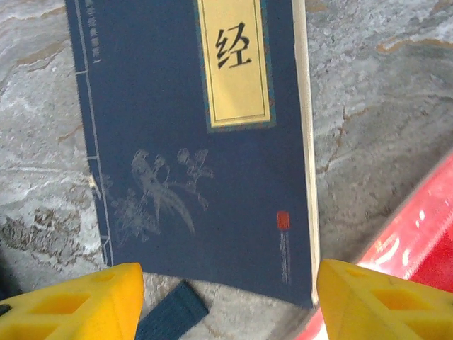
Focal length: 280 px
Would telling the robot to swing its gripper rightward in the camera frame send it away from it or toward it, with respect to the red plastic packet at (413, 251)?
toward it
To make more packing room between the gripper and the red plastic packet at (413, 251), which direction should the red plastic packet at (413, 251) be pushed, as seen from the camera, left or right?
right
